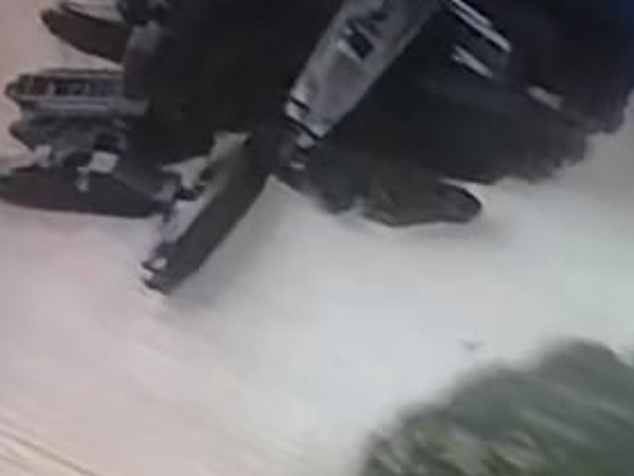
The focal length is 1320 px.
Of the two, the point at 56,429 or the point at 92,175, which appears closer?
the point at 56,429

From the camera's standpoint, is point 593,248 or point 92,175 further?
point 92,175

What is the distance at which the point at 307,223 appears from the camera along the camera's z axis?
1.610 feet

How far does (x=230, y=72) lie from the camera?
1.734 ft

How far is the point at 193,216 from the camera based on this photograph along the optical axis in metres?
0.50

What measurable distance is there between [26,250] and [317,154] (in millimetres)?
121

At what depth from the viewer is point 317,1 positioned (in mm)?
529

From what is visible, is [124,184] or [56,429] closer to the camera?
[56,429]

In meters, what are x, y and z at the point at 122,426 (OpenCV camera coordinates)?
(-0.066, 0.064, 0.457)

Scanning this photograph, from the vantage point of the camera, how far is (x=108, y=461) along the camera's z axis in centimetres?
44.8

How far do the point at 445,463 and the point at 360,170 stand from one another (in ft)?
0.55

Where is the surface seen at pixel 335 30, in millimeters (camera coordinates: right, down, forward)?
(7, -81, 514)

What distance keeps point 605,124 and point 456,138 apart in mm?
57

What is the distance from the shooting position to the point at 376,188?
490 mm

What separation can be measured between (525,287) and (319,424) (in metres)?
0.09

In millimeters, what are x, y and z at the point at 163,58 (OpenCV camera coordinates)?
(-60, -71, 521)

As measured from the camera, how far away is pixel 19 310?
50.3 centimetres

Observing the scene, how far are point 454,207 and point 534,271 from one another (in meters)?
0.04

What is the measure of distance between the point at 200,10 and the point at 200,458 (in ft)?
0.61

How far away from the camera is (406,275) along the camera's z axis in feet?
1.55

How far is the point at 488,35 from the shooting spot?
0.51 meters
